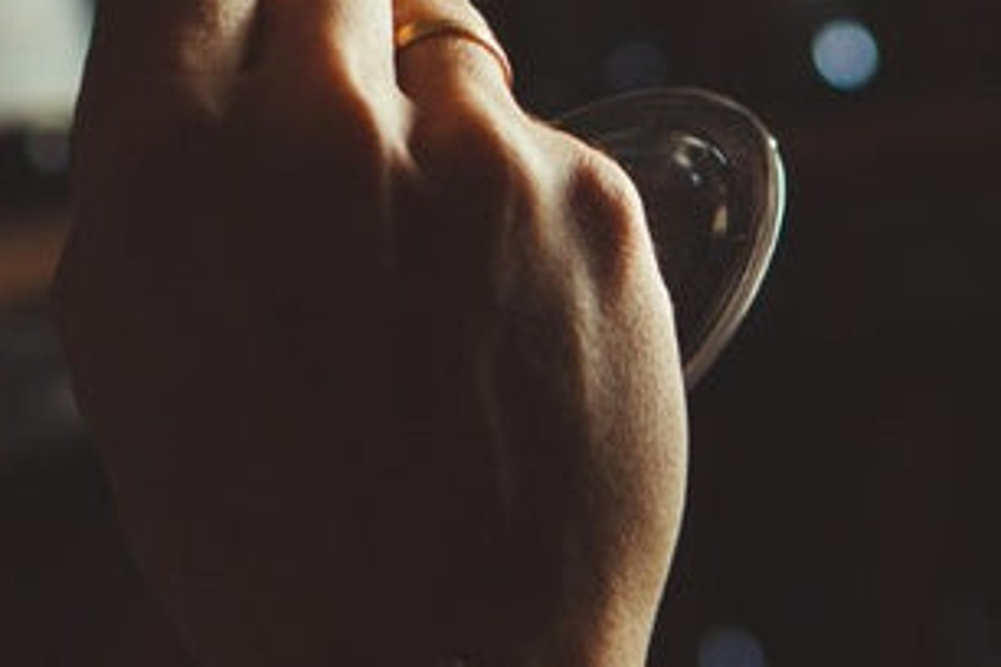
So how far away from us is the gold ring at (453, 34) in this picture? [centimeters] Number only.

69.0

